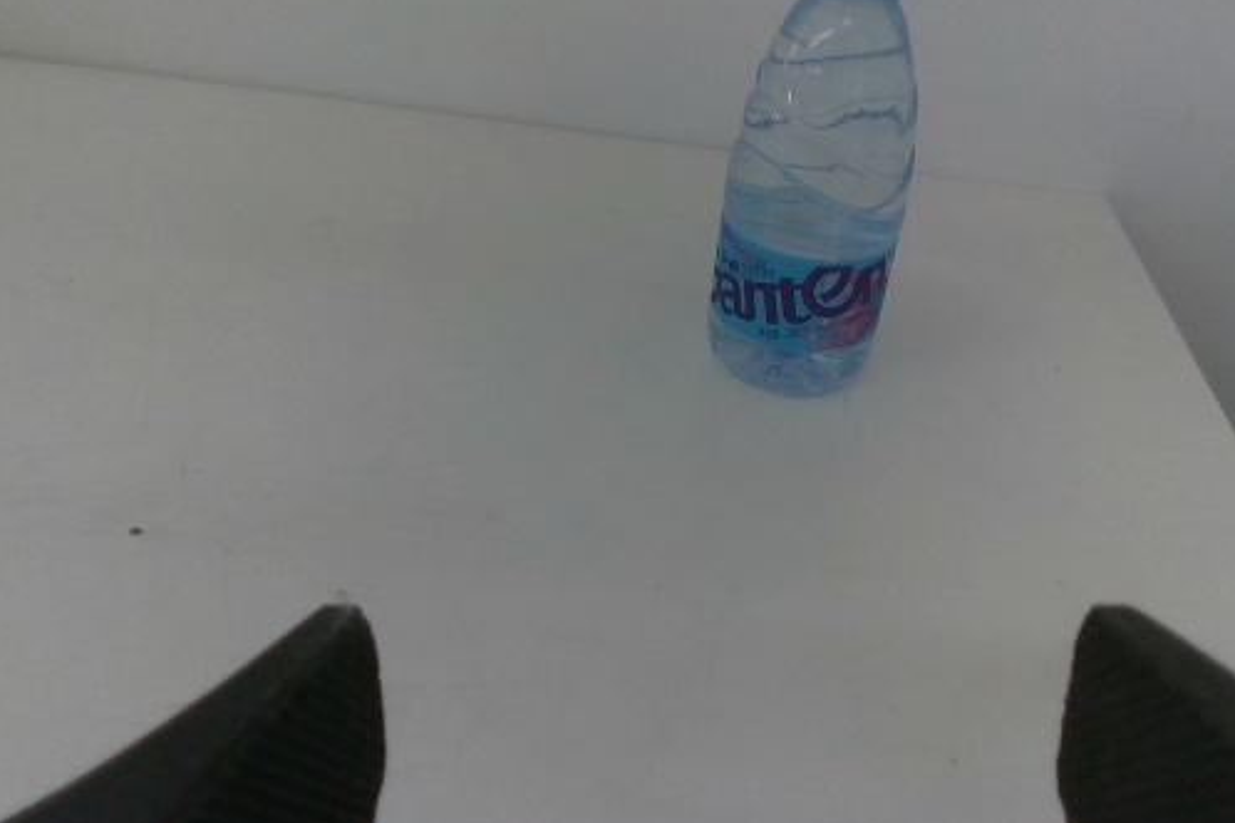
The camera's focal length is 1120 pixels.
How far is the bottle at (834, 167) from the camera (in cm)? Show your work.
Real span ≈ 6.3 cm
Edge pixels: (735, 146), (907, 183)
Span in the image = √((907 - 735)² + (183 - 146)²) = 176 px
Distance = focal length · real span / span in the image = 1120 · 6.3 / 176 = 40.1 cm
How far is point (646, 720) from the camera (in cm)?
29.4
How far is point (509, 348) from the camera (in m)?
0.44
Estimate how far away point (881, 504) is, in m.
0.38
